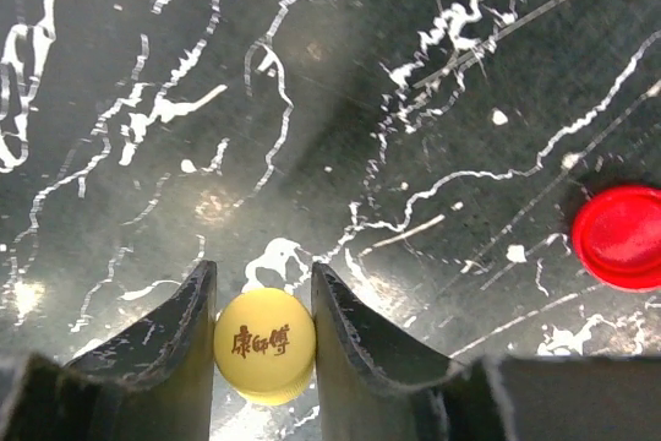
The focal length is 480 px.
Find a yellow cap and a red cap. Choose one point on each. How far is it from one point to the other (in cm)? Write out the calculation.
Yellow cap: pixel (265, 332), depth ≈ 12.0 cm
Red cap: pixel (618, 224), depth ≈ 15.3 cm
Difference across the image ≈ 11.6 cm
Depth difference = 15.3 - 12.0 = 3.3 cm
Total distance = sqrt(difference across the image^2 + depth difference^2) = sqrt(11.6^2 + 3.3^2) = 12.1 cm
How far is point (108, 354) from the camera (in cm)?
7.9
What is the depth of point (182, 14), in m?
0.200
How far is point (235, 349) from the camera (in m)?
0.118
